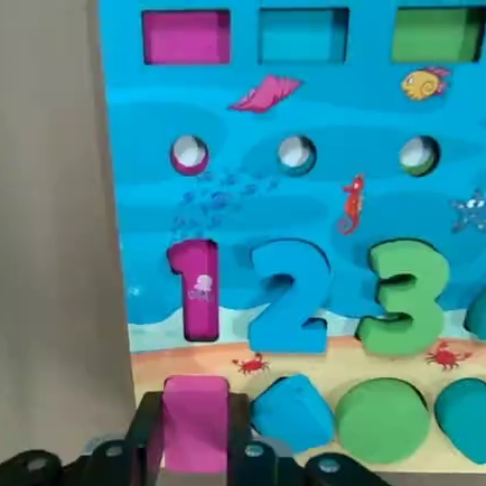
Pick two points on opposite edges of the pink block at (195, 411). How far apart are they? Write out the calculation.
Real span ≈ 3.4 cm
Opposite edges: (195, 375), (195, 472)
Span in pixels = 472 − 375 = 97 px
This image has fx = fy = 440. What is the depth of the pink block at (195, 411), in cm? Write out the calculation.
Distance from the camera = focal length × real span ÷ span in pixels = 440 × 3.4 ÷ 97 = 15.4 cm
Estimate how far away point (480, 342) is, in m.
0.15
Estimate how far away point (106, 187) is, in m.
0.14
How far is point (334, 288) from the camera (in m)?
0.14
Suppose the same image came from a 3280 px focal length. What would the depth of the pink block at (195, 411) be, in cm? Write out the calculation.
Distance from the camera = focal length × real span ÷ span in pixels = 3280 × 3.4 ÷ 97 = 115.0 cm
